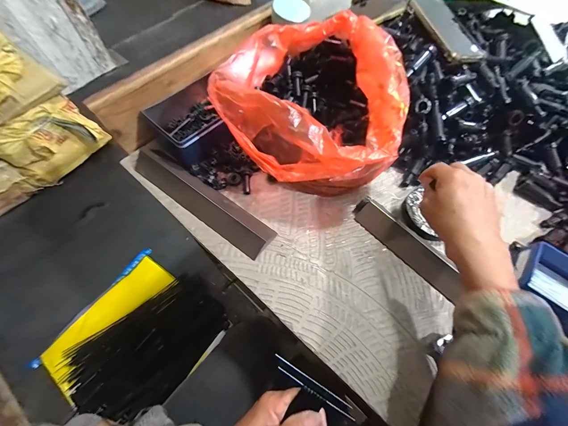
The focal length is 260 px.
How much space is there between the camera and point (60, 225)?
149.1 centimetres

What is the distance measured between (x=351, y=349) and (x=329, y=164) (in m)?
0.22

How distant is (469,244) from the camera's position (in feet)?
0.80

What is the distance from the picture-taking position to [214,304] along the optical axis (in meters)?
1.04

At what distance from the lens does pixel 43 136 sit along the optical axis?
1.24 m

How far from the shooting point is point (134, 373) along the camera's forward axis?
2.950 feet

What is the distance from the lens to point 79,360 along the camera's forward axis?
0.98m

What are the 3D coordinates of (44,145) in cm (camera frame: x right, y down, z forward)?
(-115.8, -32.5, 123.4)

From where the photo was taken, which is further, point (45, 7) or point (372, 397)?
point (45, 7)

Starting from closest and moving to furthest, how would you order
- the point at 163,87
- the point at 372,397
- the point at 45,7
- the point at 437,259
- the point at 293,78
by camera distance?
1. the point at 372,397
2. the point at 437,259
3. the point at 163,87
4. the point at 293,78
5. the point at 45,7

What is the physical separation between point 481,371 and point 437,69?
0.45 meters

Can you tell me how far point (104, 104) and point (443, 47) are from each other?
54.1 centimetres

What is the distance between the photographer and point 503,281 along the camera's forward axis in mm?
224

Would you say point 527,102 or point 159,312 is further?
point 159,312

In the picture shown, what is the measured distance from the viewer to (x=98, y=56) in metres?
1.76

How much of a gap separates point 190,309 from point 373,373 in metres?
0.88

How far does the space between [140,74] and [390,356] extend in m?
0.49

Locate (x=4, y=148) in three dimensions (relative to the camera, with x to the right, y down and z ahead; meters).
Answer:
(-1.271, -0.292, 1.161)

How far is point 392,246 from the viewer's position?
36.2 centimetres

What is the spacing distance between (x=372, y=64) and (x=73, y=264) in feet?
4.85

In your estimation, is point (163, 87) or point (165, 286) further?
point (165, 286)

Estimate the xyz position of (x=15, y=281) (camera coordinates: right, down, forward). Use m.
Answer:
(-1.214, 0.308, 1.155)

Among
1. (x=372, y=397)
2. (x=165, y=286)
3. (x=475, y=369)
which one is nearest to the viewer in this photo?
(x=475, y=369)
